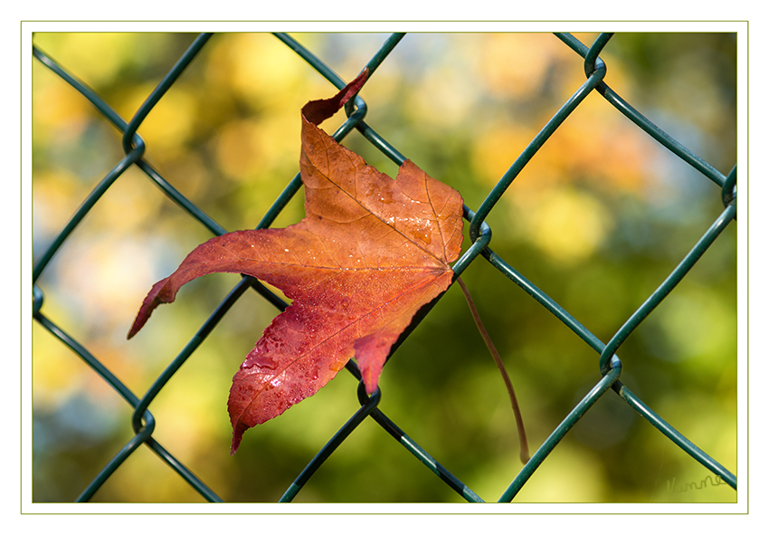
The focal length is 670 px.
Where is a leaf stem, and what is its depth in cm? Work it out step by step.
Position in the image: (502, 371)
Edge pixels: (460, 277), (529, 458)
Apparent span = sqrt((529 - 460)**2 + (458 - 277)**2) = 194 px
Actual span ~ 5.3 cm
Distance from the camera = focal length * actual span / apparent span = 670 * 5.3 / 194 = 18.3 cm
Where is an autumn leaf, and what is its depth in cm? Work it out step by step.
Position in the image: (332, 272)
Edge pixels: (232, 451), (413, 166)
Apparent span = sqrt((413 - 232)**2 + (451 - 166)**2) = 338 px
Actual span ~ 8.5 cm
Distance from the camera = focal length * actual span / apparent span = 670 * 8.5 / 338 = 16.8 cm
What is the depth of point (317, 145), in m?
0.164
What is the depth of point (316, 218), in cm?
17.0
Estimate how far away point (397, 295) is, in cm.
16.6
